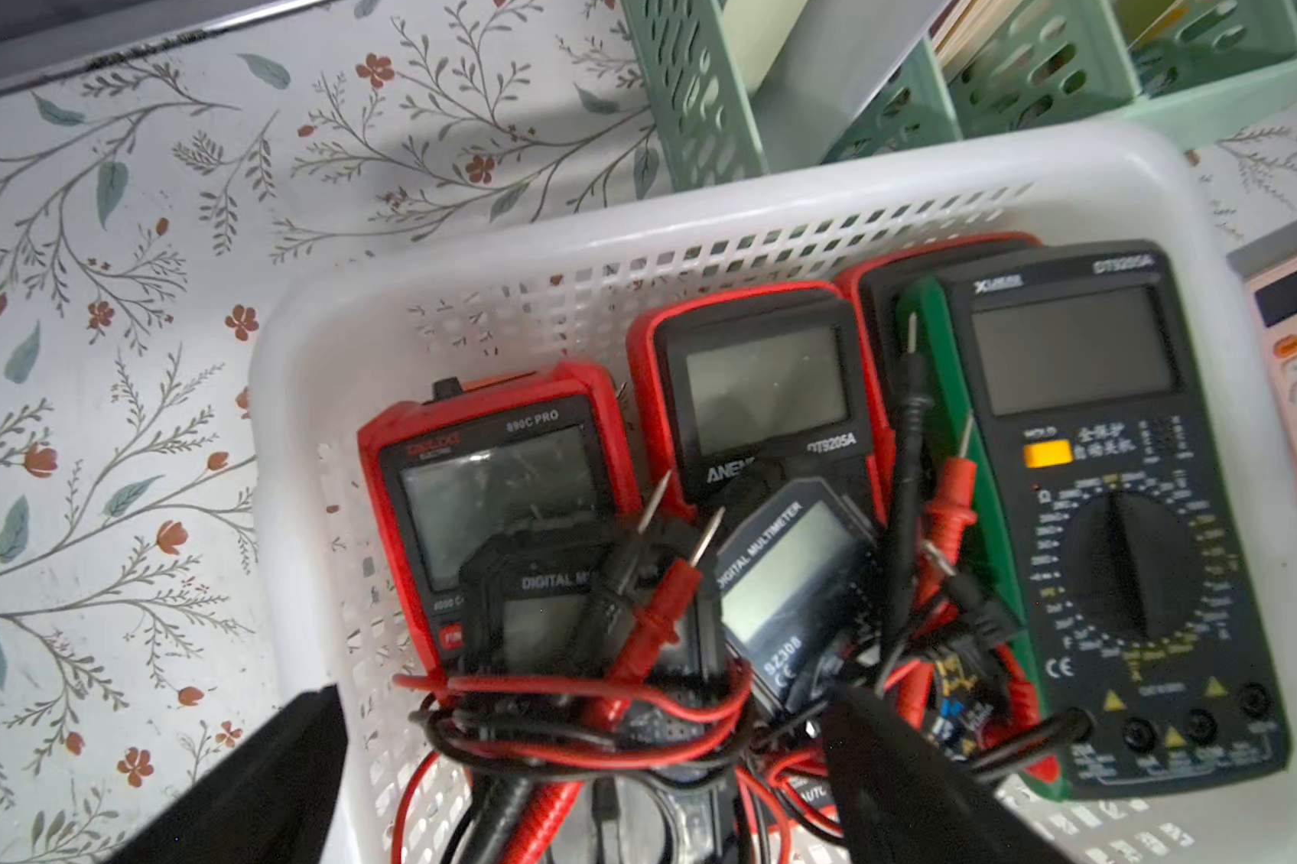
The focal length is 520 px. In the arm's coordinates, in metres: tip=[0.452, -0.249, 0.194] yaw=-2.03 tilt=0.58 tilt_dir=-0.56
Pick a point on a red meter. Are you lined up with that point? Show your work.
Red meter: at (508, 455)
Going straight down, the gripper lands at: (569, 668)
Gap right in the image ≈ -0.016 m
Gap up in the image ≈ 0.048 m
Image right, in the arm's axes = (cos(yaw), sin(yaw)) = (cos(-2.03), sin(-2.03)) = (-0.443, -0.896)
Image up, in the arm's axes = (-sin(yaw), cos(yaw)) = (0.896, -0.443)
Move = gap right * image right + gap up * image up = -0.016 * (-0.443, -0.896) + 0.048 * (0.896, -0.443) = (0.050, -0.007) m
Target = tip + move = (0.452, -0.249) + (0.050, -0.007) = (0.502, -0.256) m
Length of the move = sqrt(0.050^2 + (-0.007)^2) = 0.050 m
Lined up (within 0.02 m)? 0.050 >= 0.02, so no
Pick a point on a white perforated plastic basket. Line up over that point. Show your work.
White perforated plastic basket: at (498, 302)
Going straight down, the gripper lands at: (569, 668)
Gap right in the image ≈ -0.023 m
Gap up in the image ≈ 0.103 m
Image right, in the arm's axes = (cos(yaw), sin(yaw)) = (cos(-2.03), sin(-2.03)) = (-0.443, -0.896)
Image up, in the arm's axes = (-sin(yaw), cos(yaw)) = (0.896, -0.443)
Move = gap right * image right + gap up * image up = -0.023 * (-0.443, -0.896) + 0.103 * (0.896, -0.443) = (0.102, -0.025) m
Target = tip + move = (0.452, -0.249) + (0.102, -0.025) = (0.554, -0.274) m
Length of the move = sqrt(0.102^2 + (-0.025)^2) = 0.105 m
Lined up already (within 0.02 m)? 0.105 >= 0.02, so no
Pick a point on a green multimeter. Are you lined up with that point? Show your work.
Green multimeter: at (1054, 334)
Going straight down, the gripper lands at: (569, 668)
Gap right in the image ≈ 0.173 m
Gap up in the image ≈ 0.088 m
Image right, in the arm's axes = (cos(yaw), sin(yaw)) = (cos(-2.03), sin(-2.03)) = (-0.443, -0.896)
Image up, in the arm's axes = (-sin(yaw), cos(yaw)) = (0.896, -0.443)
Move = gap right * image right + gap up * image up = 0.173 * (-0.443, -0.896) + 0.088 * (0.896, -0.443) = (0.002, -0.194) m
Target = tip + move = (0.452, -0.249) + (0.002, -0.194) = (0.454, -0.443) m
Length of the move = sqrt(0.002^2 + (-0.194)^2) = 0.194 m
Lined up (within 0.02 m)? 0.194 >= 0.02, so no
